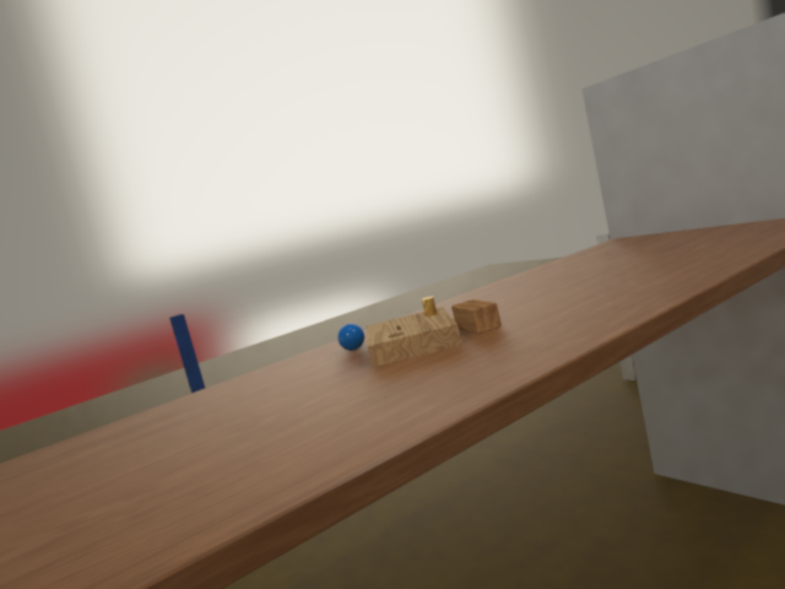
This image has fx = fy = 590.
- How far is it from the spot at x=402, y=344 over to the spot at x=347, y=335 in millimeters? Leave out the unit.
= 141
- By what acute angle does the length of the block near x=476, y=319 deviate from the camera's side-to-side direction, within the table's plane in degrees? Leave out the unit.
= 72
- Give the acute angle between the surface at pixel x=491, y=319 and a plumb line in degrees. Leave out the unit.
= 0
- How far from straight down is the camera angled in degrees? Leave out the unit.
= 83
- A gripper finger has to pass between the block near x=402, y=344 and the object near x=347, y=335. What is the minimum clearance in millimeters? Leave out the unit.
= 7
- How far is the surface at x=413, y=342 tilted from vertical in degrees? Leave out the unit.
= 1
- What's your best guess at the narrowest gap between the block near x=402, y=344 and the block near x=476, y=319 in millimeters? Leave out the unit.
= 9
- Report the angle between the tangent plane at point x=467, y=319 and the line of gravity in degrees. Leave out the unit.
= 1
